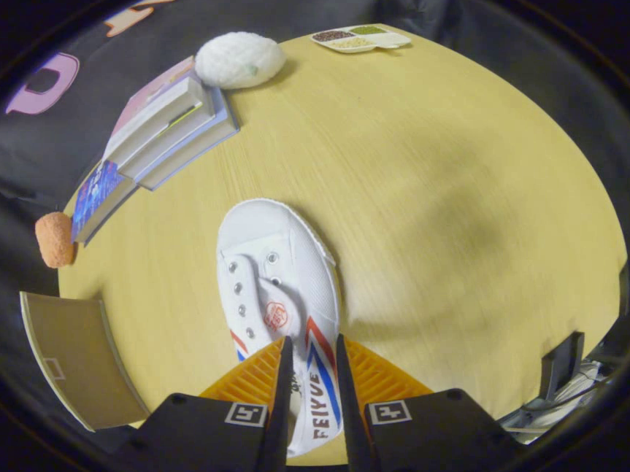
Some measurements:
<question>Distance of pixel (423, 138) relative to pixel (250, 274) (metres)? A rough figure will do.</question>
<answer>As the crow flies, pixel (250, 274) to pixel (423, 138) is 0.21 metres.</answer>
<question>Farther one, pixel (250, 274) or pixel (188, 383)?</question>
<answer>From the camera's viewpoint, the farther of pixel (250, 274) and pixel (188, 383) is pixel (188, 383).</answer>
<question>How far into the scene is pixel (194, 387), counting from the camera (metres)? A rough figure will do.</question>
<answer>The camera sees pixel (194, 387) at a depth of 0.20 metres.</answer>
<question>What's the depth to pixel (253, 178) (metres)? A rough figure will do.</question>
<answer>The z-distance from the camera to pixel (253, 178) is 0.24 metres.</answer>
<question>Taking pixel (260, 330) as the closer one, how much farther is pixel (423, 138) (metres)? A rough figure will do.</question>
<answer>Subtracting the depth of pixel (260, 330) from that of pixel (423, 138) gives 0.06 metres.</answer>
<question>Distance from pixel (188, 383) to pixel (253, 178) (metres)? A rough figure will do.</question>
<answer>A straight line from pixel (253, 178) to pixel (188, 383) would be 0.29 metres long.</answer>
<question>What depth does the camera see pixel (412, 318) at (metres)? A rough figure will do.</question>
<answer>Pixel (412, 318) lies at roughly 0.17 metres from the camera.</answer>
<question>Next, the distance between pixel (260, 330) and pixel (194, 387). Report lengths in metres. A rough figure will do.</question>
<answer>The actual distance between pixel (260, 330) and pixel (194, 387) is close to 0.18 metres.</answer>
